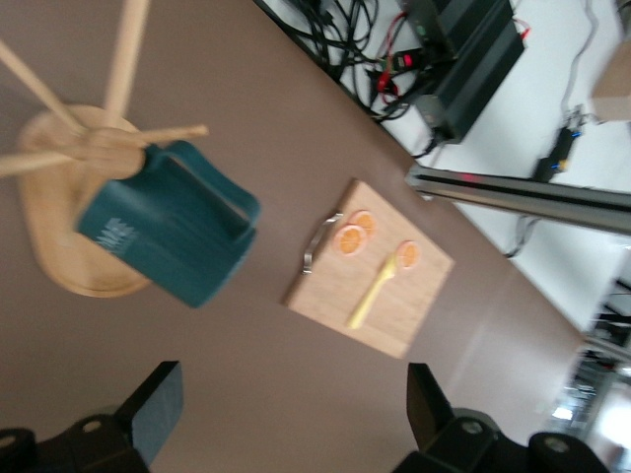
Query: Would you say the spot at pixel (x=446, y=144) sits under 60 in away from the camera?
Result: yes
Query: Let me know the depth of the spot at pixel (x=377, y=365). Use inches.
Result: about 31.0 in
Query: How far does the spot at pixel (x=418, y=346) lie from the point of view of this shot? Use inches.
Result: about 33.5 in
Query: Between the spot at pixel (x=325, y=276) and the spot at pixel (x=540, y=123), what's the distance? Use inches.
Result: about 27.4 in
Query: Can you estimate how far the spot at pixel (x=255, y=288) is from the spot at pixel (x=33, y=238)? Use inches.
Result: about 11.2 in
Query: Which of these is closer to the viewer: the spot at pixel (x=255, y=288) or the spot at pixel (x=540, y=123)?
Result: the spot at pixel (x=255, y=288)
